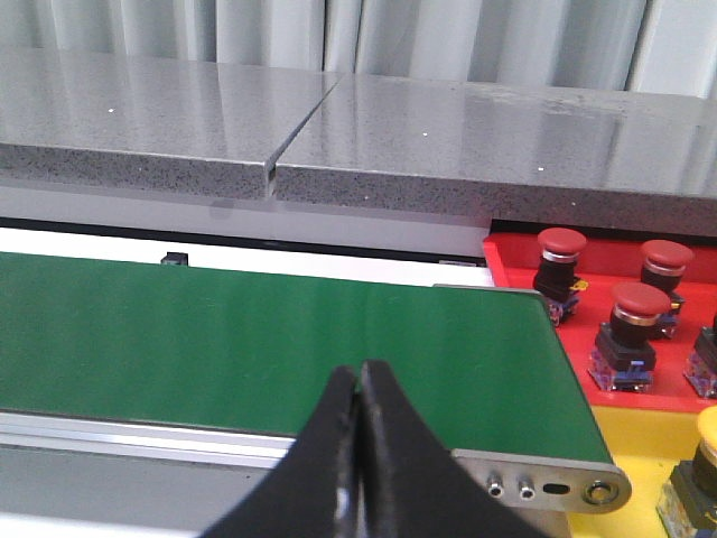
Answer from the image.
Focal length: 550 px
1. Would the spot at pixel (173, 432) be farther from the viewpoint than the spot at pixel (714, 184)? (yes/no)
No
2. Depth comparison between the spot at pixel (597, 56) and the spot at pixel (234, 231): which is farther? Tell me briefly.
The farther one is the spot at pixel (597, 56).
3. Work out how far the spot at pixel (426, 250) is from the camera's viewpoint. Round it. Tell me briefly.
58 cm or so.
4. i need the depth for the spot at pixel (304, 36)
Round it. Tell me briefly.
109 cm or so.
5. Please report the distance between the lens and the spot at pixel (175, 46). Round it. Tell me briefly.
117 cm.
